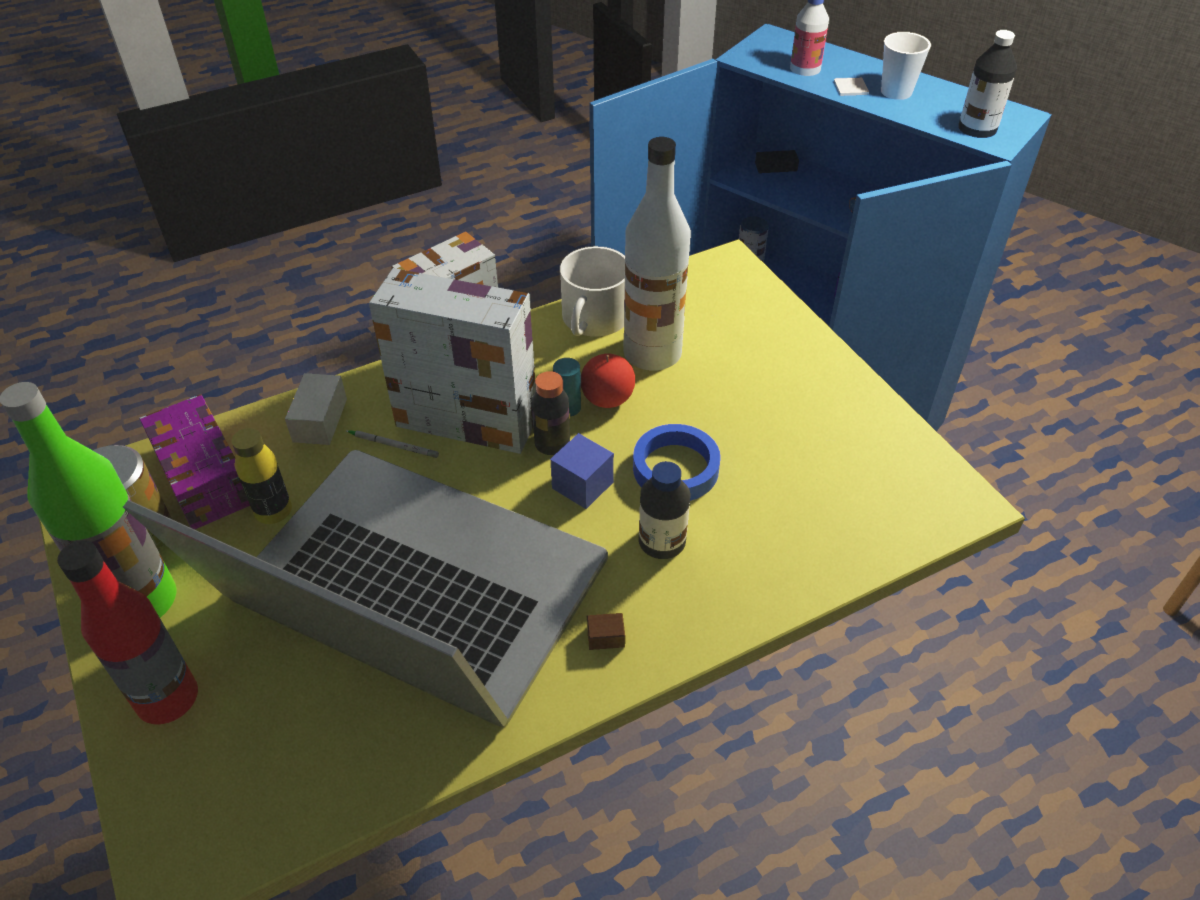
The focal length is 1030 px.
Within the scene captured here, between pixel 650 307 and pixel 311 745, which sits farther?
pixel 650 307

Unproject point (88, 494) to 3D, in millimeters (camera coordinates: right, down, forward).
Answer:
(-459, 40, 927)

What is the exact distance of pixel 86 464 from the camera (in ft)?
3.038

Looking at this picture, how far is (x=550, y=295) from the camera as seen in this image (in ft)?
9.402

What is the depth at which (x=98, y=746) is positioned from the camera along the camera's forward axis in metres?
0.974

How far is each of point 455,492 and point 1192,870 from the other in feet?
4.983

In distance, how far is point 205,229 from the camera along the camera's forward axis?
9.668ft

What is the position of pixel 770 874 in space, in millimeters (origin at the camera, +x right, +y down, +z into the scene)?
(297, 740, 1800)

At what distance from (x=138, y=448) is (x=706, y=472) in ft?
2.210

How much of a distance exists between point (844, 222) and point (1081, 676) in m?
1.035

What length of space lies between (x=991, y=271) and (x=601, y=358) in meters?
1.241

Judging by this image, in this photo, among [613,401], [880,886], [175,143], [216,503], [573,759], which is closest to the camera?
[216,503]

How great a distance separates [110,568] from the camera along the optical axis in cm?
98.9

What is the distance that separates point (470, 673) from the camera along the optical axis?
0.846 meters

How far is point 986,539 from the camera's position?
1143mm

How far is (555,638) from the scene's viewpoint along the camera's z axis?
103.9cm

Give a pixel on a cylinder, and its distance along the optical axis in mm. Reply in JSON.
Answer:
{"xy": [570, 382], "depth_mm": 1221}

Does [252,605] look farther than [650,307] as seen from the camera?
No
